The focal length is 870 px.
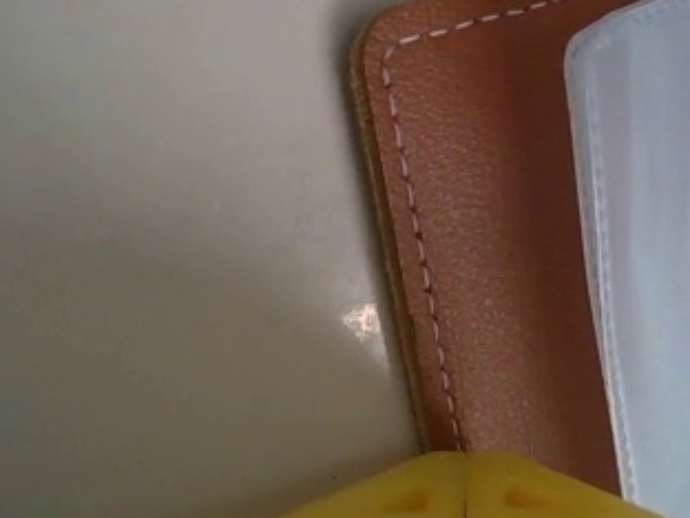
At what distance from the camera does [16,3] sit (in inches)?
2.60

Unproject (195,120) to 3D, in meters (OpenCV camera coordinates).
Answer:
(-0.012, -0.012, 0.075)

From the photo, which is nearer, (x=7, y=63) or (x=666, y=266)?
(x=7, y=63)

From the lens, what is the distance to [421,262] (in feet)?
0.284

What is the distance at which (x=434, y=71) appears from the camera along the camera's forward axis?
82 mm

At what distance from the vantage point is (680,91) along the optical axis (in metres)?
0.094

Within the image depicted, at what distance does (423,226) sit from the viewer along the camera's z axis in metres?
0.085

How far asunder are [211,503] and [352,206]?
0.099 ft

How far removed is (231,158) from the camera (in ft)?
0.253

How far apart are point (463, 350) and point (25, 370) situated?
1.63 inches

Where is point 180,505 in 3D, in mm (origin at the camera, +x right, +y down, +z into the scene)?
(-15, 22, 83)

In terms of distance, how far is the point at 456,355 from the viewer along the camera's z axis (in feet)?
0.298

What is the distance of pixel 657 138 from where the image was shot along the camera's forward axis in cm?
9.4

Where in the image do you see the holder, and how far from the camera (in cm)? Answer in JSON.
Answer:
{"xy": [498, 195], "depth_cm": 8.8}

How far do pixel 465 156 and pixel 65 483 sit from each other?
1.80 inches

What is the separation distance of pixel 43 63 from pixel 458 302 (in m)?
0.045

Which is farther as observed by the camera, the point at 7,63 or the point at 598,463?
the point at 598,463
